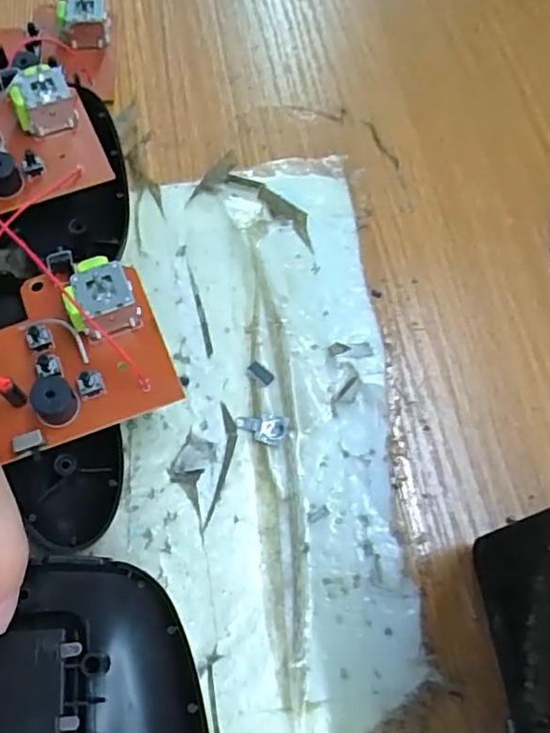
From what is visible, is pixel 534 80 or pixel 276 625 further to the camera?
pixel 534 80

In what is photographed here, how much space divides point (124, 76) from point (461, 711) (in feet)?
0.85

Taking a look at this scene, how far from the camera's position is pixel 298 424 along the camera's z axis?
0.623ft

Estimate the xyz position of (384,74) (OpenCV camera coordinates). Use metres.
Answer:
(0.042, -0.117, 0.261)

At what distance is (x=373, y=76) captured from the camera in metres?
0.26

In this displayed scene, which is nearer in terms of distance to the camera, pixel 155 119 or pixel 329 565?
pixel 329 565

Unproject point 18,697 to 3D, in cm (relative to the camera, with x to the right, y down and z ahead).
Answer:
(-6.6, 8.5, 13.9)

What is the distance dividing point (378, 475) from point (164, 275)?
99mm

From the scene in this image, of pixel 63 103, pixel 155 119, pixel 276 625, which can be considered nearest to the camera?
pixel 276 625

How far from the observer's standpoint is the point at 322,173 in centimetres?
23.4

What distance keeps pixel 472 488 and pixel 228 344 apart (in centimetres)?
8.8

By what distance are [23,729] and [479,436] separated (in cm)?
15.6

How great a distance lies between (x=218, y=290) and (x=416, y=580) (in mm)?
112

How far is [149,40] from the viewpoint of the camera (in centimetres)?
25.8

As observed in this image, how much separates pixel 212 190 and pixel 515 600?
0.17 meters

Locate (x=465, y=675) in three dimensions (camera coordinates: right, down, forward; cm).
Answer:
(5.1, 8.5, 16.6)

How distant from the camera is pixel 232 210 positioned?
0.22 meters

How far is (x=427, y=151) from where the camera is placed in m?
0.24

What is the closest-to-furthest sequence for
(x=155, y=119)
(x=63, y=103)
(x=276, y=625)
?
1. (x=276, y=625)
2. (x=63, y=103)
3. (x=155, y=119)

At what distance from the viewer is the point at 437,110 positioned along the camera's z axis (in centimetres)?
25.2

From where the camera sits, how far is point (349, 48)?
0.877ft

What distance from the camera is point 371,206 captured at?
0.23 meters

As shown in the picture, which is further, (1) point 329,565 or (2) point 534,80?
(2) point 534,80
